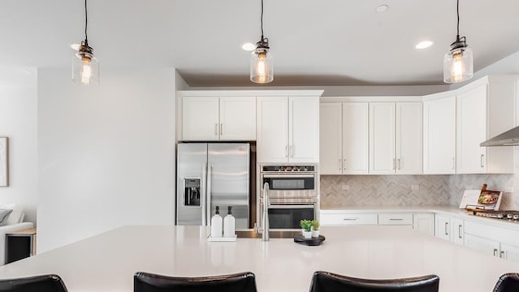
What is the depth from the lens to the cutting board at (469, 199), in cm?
358.5
